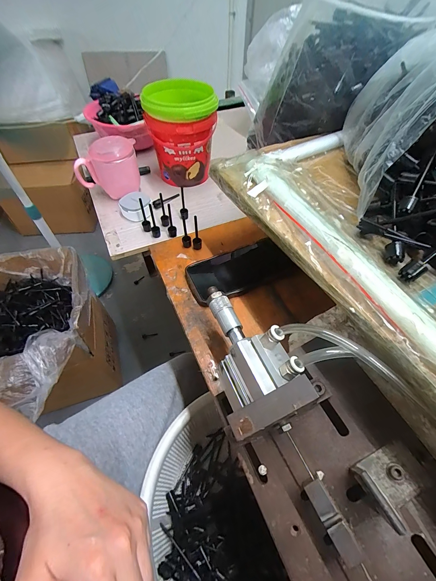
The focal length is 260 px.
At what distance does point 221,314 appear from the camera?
28.3cm

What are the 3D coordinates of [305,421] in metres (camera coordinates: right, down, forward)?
(0.083, 0.124, 0.248)

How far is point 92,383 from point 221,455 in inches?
20.90

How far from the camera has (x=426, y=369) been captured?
17.7 centimetres

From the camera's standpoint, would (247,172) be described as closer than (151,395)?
Yes

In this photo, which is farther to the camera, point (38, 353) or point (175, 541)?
point (38, 353)

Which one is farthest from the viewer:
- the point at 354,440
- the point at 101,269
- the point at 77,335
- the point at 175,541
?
the point at 101,269

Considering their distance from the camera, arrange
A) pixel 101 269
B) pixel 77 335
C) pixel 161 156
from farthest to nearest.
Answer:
pixel 101 269, pixel 77 335, pixel 161 156

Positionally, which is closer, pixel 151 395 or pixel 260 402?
pixel 260 402

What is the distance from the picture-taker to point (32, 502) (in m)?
0.207

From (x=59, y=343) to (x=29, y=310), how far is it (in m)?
0.262

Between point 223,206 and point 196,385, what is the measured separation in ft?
1.147

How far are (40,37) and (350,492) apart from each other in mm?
1715

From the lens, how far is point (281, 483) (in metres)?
0.231

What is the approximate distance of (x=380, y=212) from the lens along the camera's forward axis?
270 millimetres

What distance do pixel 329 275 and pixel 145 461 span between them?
15.25 inches

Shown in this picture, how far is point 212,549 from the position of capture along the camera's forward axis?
38.7cm

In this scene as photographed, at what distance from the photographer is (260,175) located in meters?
0.307

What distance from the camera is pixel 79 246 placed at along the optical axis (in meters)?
1.572

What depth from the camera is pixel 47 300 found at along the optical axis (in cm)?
81.1

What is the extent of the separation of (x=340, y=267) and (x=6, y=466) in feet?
1.130

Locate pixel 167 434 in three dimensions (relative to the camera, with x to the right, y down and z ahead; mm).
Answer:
(-83, 238, 432)

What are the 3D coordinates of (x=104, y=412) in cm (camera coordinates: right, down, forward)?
(-18.3, 19.6, 42.1)
